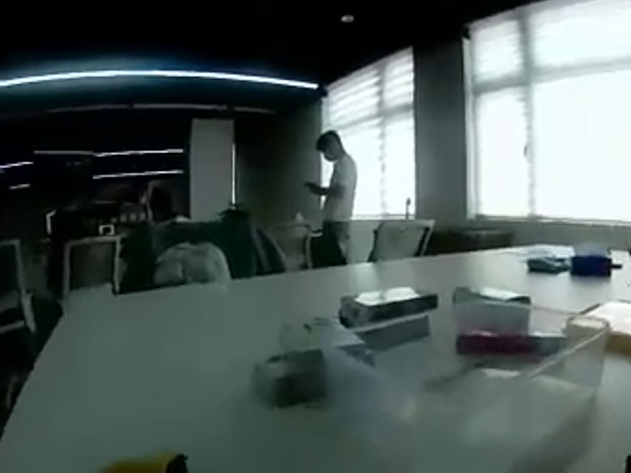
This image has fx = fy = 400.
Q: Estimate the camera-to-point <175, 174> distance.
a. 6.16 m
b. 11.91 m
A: a
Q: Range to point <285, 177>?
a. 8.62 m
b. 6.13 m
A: b
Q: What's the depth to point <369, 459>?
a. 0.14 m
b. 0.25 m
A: b
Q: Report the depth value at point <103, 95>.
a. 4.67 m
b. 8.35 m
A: a
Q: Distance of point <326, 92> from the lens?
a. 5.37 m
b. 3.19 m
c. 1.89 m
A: a
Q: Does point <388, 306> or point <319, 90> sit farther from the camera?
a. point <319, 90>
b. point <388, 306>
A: a
